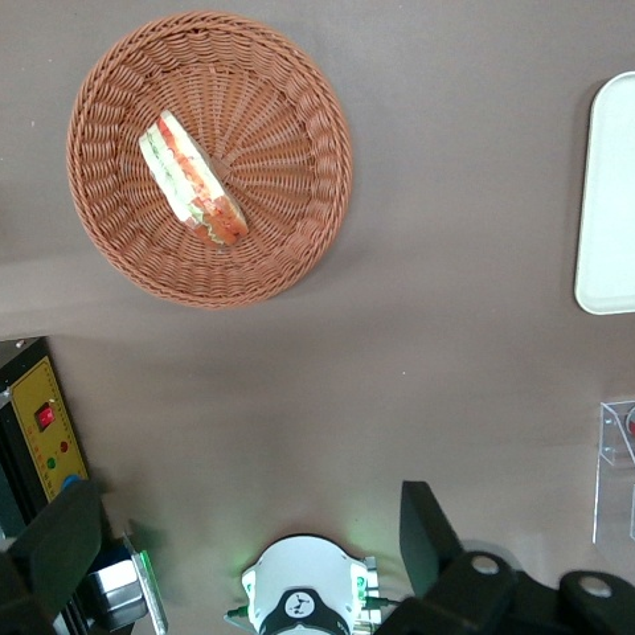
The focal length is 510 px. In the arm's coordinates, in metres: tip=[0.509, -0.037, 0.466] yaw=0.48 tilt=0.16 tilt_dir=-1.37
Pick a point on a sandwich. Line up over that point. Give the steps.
Sandwich: at (201, 204)
Where the gripper would land: (295, 249)
Offset right in the picture ≈ -0.082 m
Offset up in the picture ≈ 0.059 m
Picture right, in the arm's axes = (cos(yaw), sin(yaw)) = (cos(0.48), sin(0.48)) = (0.887, 0.462)
Picture up, in the arm's axes = (-sin(yaw), cos(yaw)) = (-0.462, 0.887)
Move = offset right · picture right + offset up · picture up = -0.082 · (0.887, 0.462) + 0.059 · (-0.462, 0.887) = (-0.100, 0.014) m
Target = tip + move = (0.509, -0.037) + (-0.100, 0.014) = (0.409, -0.023) m
Distance to move = √((-0.100)² + 0.014²) = 0.101 m
Lined up to begin with (within 0.02 m)? 0.101 ≥ 0.02, so no
